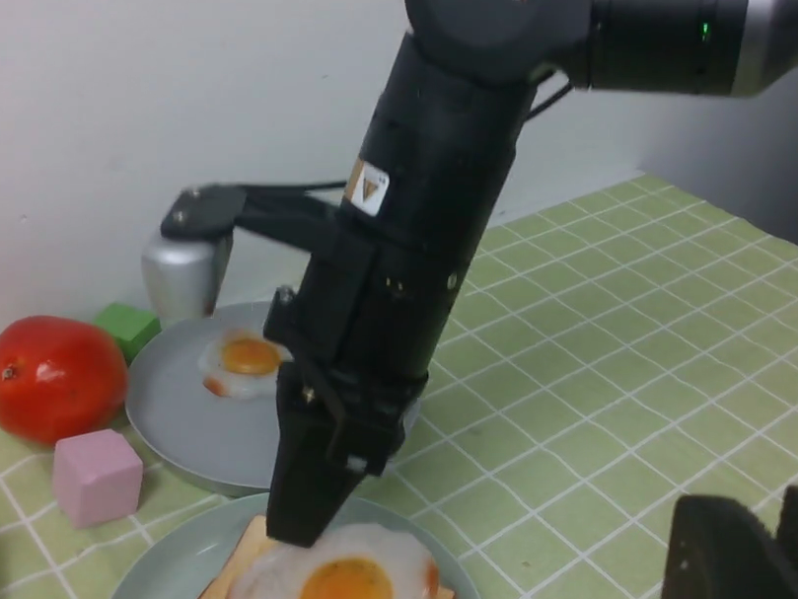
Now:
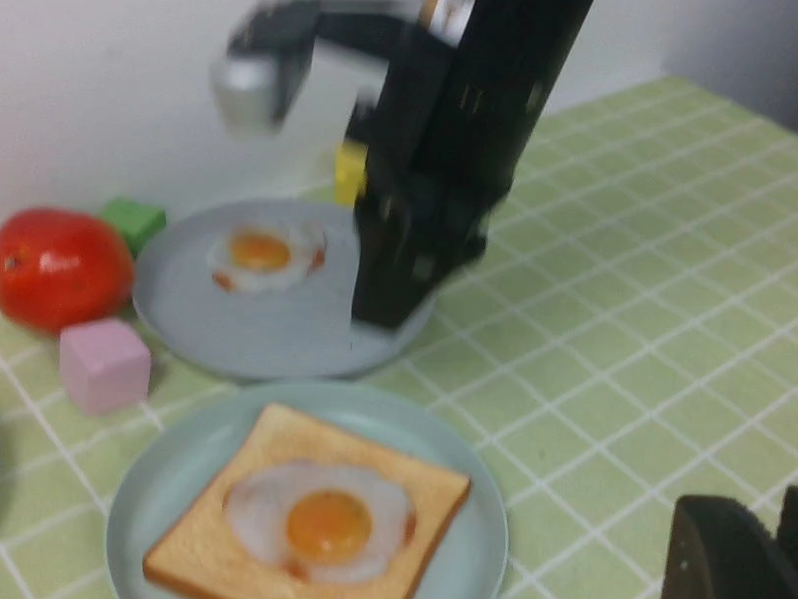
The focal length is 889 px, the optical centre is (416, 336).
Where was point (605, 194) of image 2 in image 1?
[585, 295]
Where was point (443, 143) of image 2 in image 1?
moved
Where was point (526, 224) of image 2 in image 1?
[509, 325]
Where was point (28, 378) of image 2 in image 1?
[21, 490]
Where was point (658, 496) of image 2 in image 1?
out of view
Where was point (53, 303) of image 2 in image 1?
[48, 413]
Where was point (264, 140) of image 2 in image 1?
[256, 249]
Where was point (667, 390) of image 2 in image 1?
[648, 494]
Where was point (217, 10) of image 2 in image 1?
[213, 132]
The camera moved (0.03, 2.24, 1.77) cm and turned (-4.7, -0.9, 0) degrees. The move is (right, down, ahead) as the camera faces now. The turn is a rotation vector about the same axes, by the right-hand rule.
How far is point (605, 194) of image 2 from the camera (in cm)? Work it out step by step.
Match in image 1: (585, 295)
Lens distortion: small
Corrected for the turn = (585, 295) rotated by (4.7, 0.9, 0) degrees = (601, 221)
Disparity in y = 221 - 194 = 27 px
Pixels from centre = 221 - 336 = -115 px
Depth = (focal length * move down - pixels from centre * move ahead) / disparity = (889 * 2.24 - (-115) * 1.77) / 27 = (1991.36 - (-203.55)) / 27 = 2194.91 / 27 = 81.3 cm
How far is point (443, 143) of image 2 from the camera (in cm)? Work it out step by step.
Match in image 1: it moved, so can't triangulate
Estimated depth: about 33.7 cm
